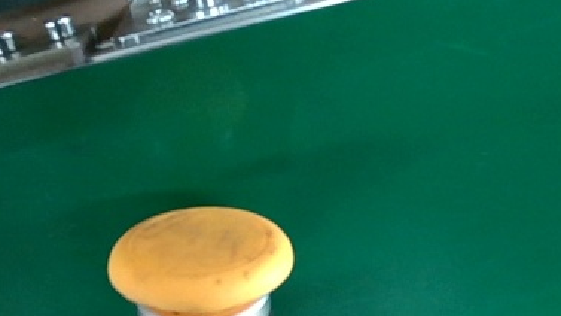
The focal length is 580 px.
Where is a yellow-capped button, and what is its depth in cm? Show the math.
Location: (197, 266)
Endpoints: (109, 265), (292, 265)
Apparent size = 292 − 109 = 183 px
Physical size ≈ 4.2 cm
Distance from the camera = focal length × physical size ÷ apparent size = 580 × 4.2 ÷ 183 = 13.3 cm
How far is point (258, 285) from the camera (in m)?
0.126
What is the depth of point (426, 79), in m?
0.150
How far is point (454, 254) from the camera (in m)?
0.177
